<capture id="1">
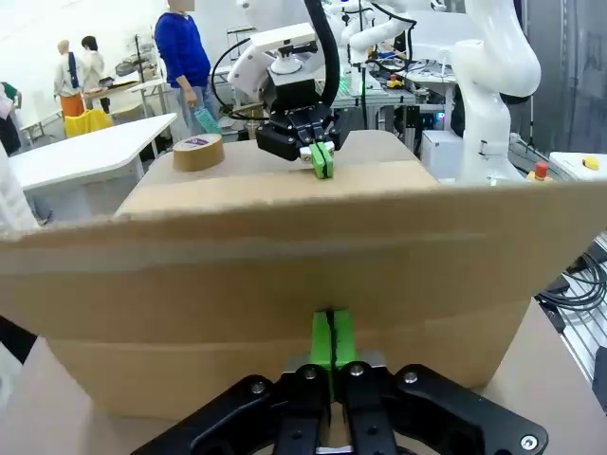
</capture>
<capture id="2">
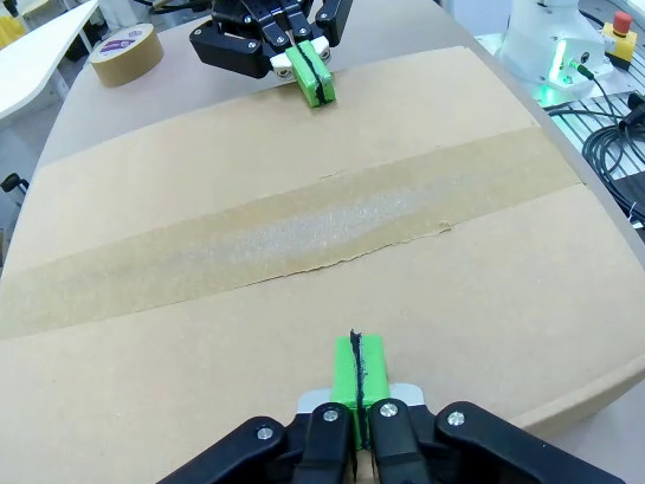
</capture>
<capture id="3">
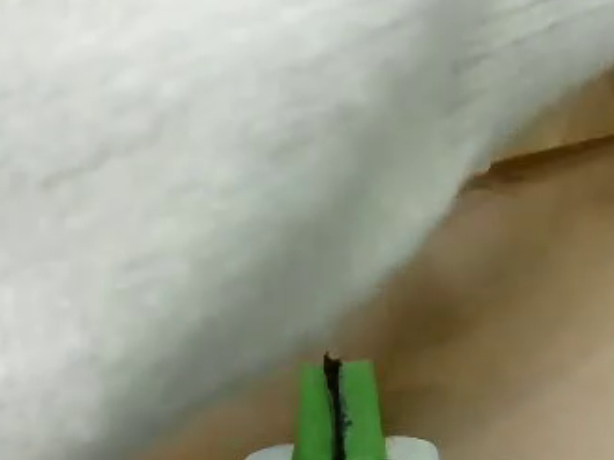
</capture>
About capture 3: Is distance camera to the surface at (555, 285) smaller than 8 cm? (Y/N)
N
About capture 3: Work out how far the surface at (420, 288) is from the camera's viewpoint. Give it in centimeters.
18.0 cm
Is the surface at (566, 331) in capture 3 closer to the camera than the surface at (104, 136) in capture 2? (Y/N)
Y
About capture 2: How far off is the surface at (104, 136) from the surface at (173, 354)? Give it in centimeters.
42.6 cm
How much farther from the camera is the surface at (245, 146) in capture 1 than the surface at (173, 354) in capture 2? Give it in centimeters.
65.1 cm
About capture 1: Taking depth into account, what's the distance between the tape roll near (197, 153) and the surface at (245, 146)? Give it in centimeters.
15.2 cm
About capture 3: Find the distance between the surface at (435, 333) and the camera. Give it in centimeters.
17.3 cm
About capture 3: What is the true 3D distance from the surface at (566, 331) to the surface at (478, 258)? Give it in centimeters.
3.2 cm
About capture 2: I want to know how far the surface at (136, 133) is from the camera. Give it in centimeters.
28.2 cm
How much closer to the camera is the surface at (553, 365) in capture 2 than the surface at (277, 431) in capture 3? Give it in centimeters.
2.4 cm
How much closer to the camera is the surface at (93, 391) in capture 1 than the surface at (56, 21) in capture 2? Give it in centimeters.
76.3 cm
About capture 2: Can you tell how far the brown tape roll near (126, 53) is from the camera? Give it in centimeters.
52.0 cm
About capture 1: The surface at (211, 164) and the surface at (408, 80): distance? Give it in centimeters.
182.1 cm
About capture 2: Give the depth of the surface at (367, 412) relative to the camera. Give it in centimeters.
10.7 cm
